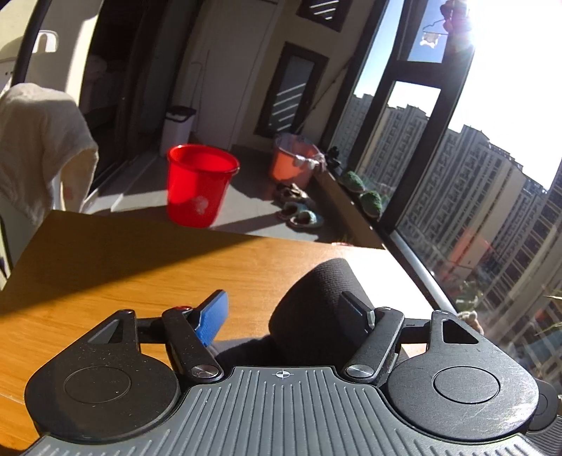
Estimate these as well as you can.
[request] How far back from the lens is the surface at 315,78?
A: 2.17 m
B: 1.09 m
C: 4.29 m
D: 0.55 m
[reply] A
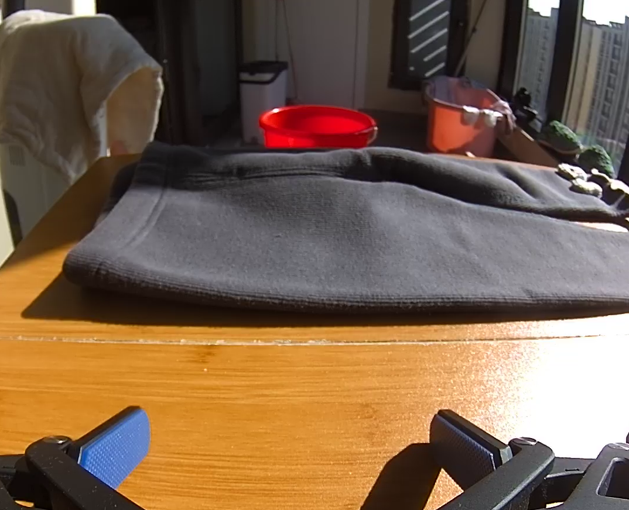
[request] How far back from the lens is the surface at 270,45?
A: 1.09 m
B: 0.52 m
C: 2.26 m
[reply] C
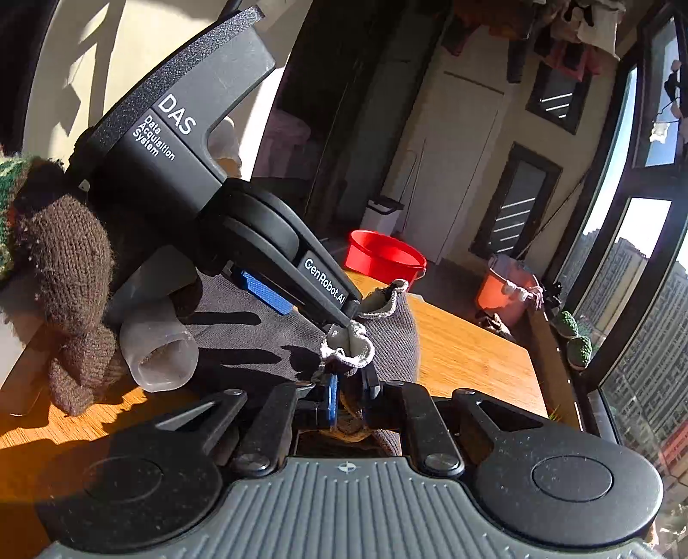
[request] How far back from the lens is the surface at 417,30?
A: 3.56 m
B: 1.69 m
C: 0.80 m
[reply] B
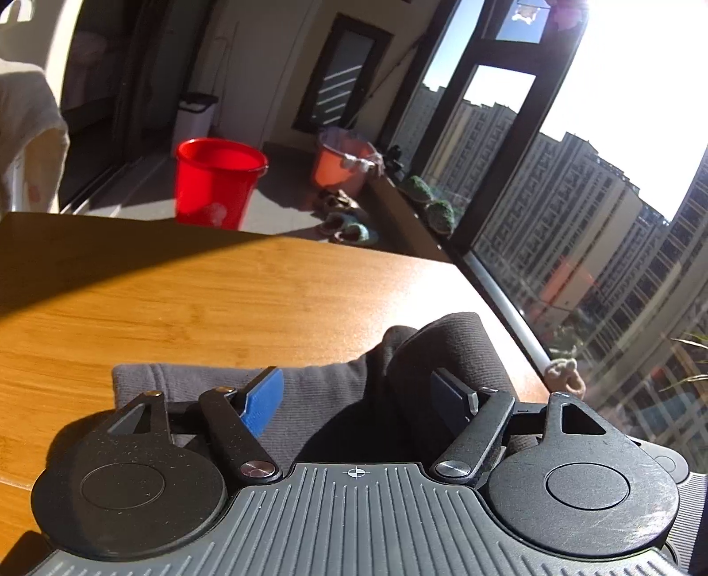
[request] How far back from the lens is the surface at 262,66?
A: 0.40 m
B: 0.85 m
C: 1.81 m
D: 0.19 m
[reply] C
